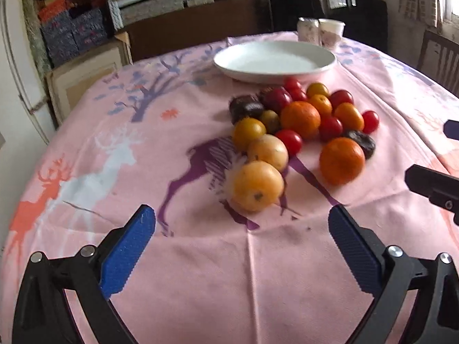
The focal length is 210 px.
Zoomed in at the top of this image and scrolling down, which of the tan round fruit at (258,184) or the yellow fruit at (248,128) comes into view first?
The yellow fruit.
To grab the dark fruit at (361,138) from the side while staying clear of the yellow fruit at (248,128), approach from its left or right side, camera's view?
Right.
For someone facing the lens head-on, which arm, left or right, would have to reach across their body to touch the dark fruit at (361,138)?
Right.
